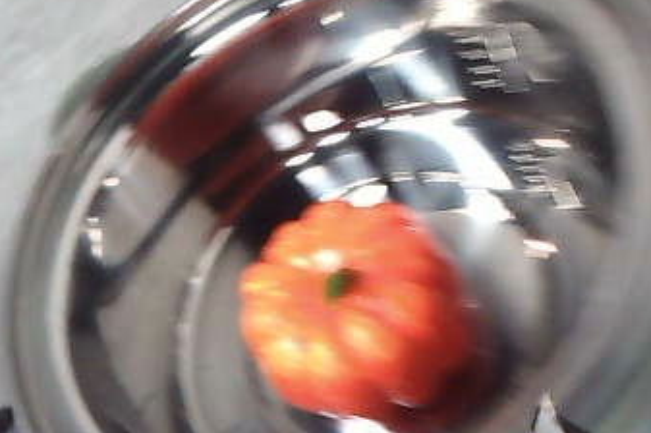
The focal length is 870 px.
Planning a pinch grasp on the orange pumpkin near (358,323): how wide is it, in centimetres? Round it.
8
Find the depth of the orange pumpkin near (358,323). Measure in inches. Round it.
11
